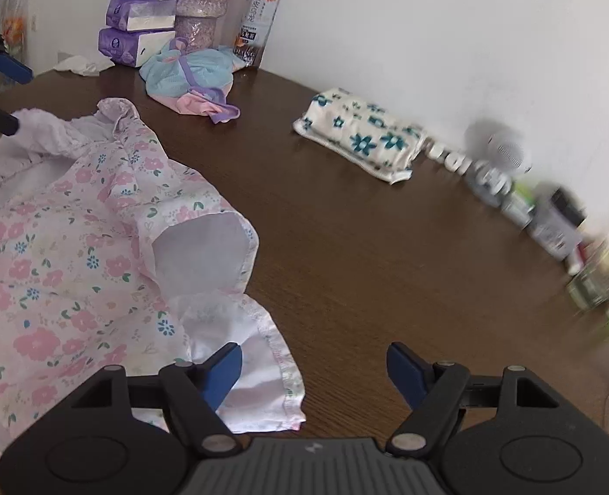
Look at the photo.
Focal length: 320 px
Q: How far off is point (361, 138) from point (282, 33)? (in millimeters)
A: Around 364 mm.
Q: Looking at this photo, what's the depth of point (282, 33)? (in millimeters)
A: Around 569 mm.
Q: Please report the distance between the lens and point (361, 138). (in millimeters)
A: Around 407 mm.
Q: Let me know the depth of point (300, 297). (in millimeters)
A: Around 250 mm.
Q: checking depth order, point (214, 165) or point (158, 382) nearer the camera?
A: Point (158, 382).
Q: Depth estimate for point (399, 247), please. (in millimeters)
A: Around 331 mm.
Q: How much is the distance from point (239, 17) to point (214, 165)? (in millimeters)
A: Around 470 mm.
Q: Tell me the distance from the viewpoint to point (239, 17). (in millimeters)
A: Around 562 mm.
